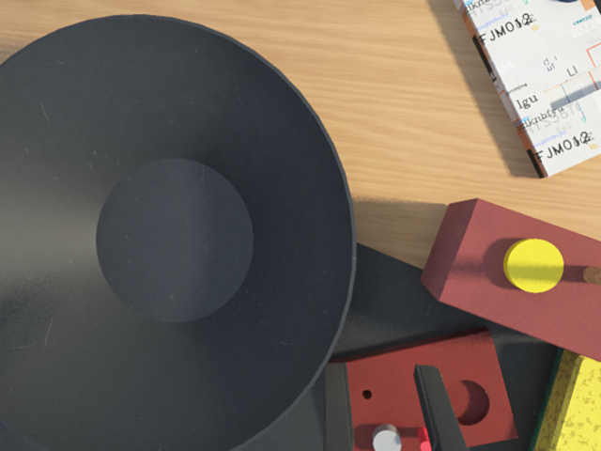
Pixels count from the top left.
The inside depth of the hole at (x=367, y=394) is 0.9cm.
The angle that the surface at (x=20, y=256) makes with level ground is 44 deg.
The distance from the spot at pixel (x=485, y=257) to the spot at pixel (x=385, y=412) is 11.5cm.
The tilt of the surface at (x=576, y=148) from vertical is 90 deg.
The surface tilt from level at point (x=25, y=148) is 45 deg.
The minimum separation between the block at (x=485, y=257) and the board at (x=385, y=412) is 1.1cm.
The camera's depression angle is 83 deg.
